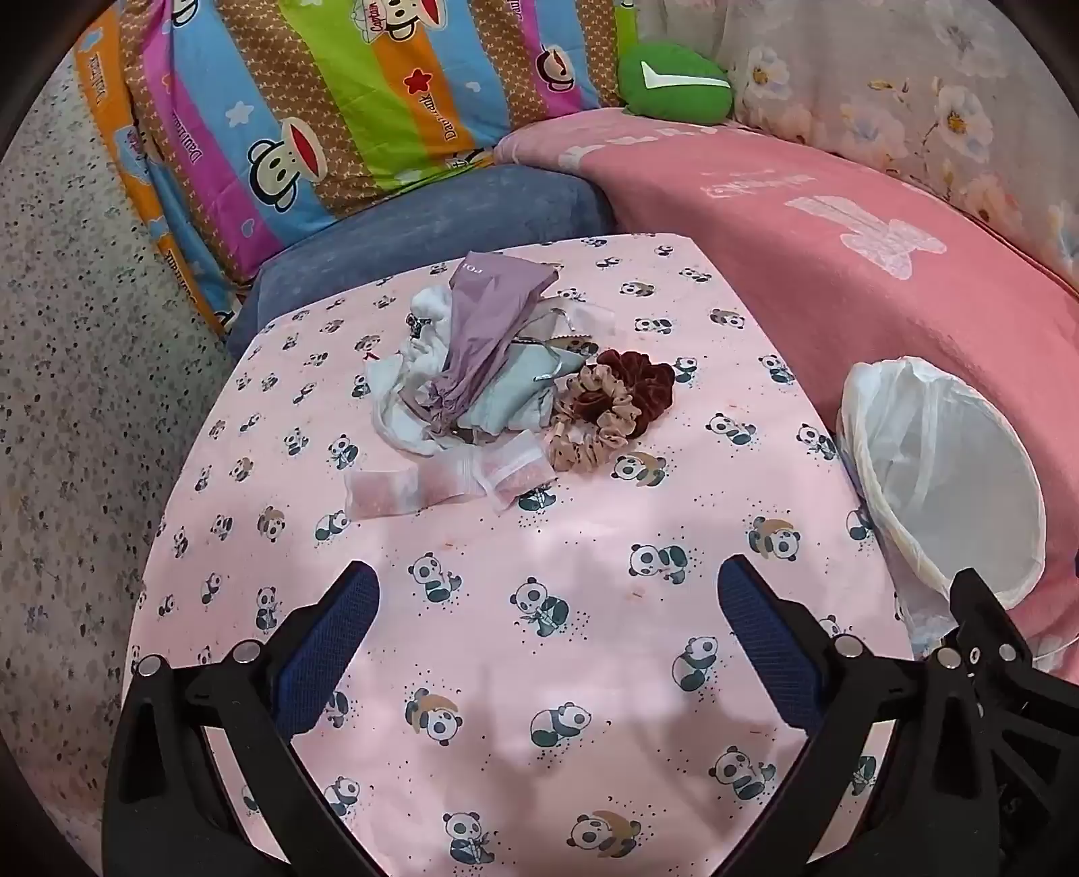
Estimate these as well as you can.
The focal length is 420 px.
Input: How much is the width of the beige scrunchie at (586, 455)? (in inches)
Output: 2.6 inches
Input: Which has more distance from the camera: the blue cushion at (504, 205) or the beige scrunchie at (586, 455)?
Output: the blue cushion
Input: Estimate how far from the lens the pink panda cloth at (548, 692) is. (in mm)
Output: 193 millimetres
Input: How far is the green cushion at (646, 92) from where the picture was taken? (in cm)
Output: 87.0 centimetres
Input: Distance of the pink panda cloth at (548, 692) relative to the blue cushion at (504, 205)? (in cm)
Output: 77.5 centimetres
